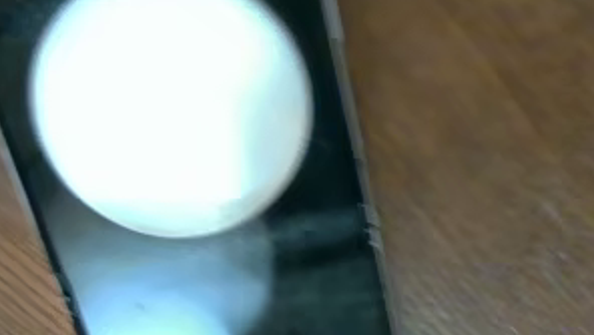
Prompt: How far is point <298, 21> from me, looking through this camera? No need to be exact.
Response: 13 cm

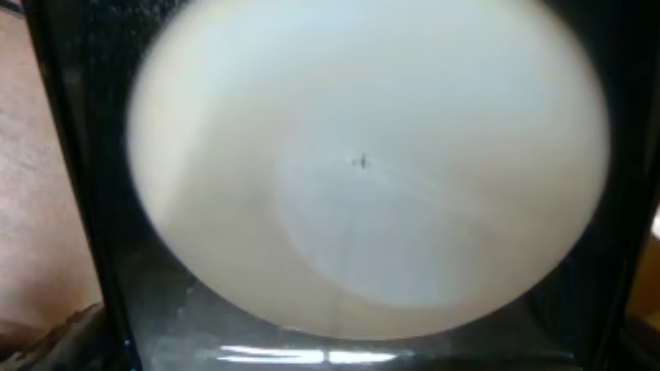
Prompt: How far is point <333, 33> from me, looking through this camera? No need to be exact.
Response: 7 cm

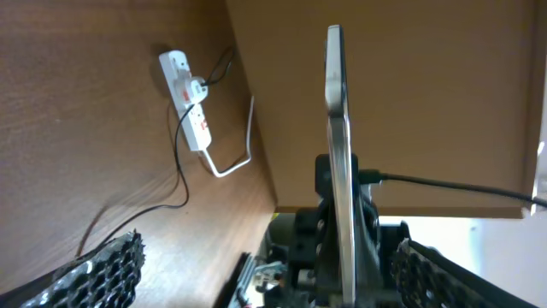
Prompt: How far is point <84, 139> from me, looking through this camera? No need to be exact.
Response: 37 cm

